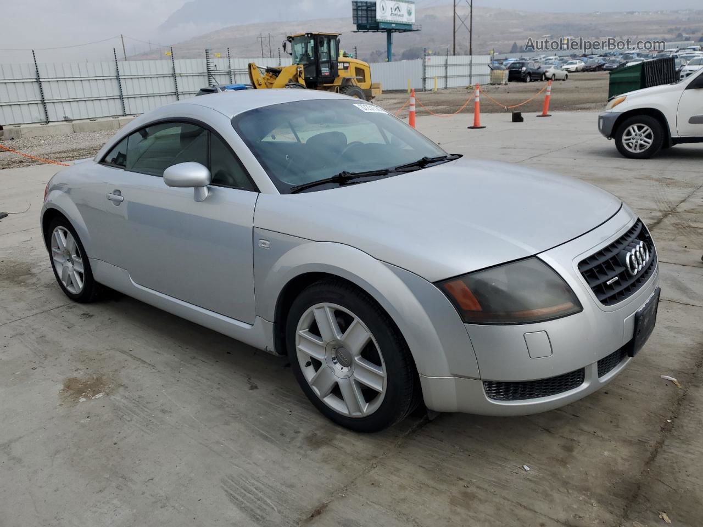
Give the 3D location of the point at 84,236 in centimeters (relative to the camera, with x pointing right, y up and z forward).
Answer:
(-189, 19, 419)

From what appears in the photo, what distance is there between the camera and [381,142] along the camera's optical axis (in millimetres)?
3637

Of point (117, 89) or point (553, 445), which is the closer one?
point (553, 445)

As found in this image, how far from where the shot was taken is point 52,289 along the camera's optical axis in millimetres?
4996

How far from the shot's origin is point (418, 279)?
2.33 m

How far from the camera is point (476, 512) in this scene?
2.26m

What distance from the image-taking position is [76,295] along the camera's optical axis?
4.54m

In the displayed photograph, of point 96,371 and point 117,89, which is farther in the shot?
point 117,89

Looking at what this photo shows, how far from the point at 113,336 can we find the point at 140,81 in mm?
25369

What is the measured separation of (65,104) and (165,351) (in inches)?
950

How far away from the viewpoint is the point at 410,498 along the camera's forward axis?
2.35 meters

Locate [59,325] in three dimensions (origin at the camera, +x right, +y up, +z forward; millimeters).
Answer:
(-2082, -441, 4227)

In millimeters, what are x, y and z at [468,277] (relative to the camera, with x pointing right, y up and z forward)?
(450, -54, 2283)

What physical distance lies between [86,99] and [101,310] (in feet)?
77.7

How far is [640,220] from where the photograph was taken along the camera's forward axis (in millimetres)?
3115

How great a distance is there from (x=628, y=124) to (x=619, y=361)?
818 cm

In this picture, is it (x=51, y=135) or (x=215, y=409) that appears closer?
(x=215, y=409)

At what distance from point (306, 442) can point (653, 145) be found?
880cm

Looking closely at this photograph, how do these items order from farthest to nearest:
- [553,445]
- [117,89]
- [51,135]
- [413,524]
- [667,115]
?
1. [117,89]
2. [51,135]
3. [667,115]
4. [553,445]
5. [413,524]

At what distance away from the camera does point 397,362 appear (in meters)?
2.44

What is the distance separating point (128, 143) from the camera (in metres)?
4.05

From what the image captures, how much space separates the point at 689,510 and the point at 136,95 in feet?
91.4

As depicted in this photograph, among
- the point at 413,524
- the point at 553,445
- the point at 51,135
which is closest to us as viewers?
the point at 413,524
